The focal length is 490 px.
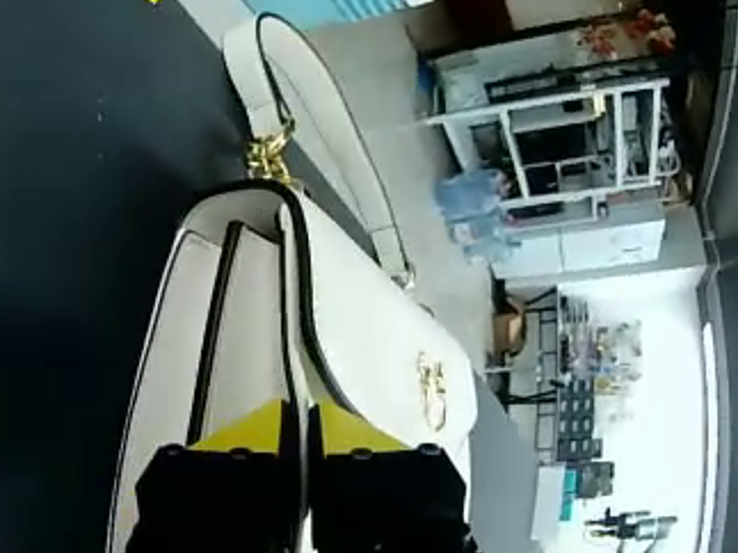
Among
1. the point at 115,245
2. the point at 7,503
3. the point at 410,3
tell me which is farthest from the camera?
the point at 410,3

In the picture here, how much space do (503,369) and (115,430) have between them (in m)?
5.575

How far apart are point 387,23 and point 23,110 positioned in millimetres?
3396

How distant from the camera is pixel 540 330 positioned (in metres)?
5.651

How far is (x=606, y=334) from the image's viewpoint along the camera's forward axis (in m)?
5.633

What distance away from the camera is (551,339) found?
18.261ft

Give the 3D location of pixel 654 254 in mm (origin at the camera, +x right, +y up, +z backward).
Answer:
(3432, 180, -5060)

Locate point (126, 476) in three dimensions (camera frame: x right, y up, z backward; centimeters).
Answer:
(-6.6, -5.8, -11.6)

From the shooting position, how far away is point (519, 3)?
13.619 ft

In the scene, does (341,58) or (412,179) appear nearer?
(341,58)

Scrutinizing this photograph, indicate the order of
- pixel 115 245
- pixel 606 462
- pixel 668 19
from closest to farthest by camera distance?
pixel 115 245 → pixel 668 19 → pixel 606 462

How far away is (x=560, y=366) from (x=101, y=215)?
5.971 m

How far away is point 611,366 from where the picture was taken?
5459mm

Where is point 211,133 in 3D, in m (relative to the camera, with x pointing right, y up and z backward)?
(-0.060, 0.055, -0.172)

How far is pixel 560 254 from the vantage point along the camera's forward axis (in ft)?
16.872

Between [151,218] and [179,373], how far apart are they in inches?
2.04

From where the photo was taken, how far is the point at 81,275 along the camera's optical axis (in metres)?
0.117

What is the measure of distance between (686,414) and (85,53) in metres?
6.397

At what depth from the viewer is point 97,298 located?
4.80 inches

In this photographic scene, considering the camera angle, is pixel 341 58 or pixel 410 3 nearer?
pixel 410 3

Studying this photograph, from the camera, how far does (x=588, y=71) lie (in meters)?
2.924

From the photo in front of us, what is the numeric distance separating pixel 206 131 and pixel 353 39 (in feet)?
8.420
